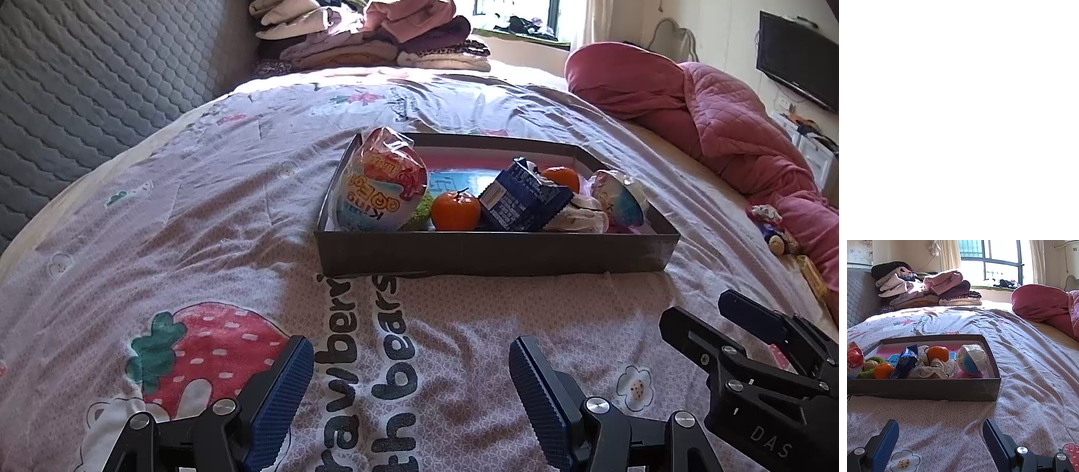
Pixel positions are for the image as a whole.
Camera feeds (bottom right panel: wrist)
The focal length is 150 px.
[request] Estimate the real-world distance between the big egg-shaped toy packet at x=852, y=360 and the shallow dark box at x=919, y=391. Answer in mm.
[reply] 135 mm
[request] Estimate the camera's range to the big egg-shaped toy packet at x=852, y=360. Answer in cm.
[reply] 19.7 cm
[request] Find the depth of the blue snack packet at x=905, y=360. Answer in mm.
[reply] 208 mm
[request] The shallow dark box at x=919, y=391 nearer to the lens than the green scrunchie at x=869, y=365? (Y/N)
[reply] Y
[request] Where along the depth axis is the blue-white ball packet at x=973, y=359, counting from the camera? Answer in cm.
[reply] 22.4 cm
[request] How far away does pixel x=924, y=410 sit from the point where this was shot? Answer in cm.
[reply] 18.1 cm
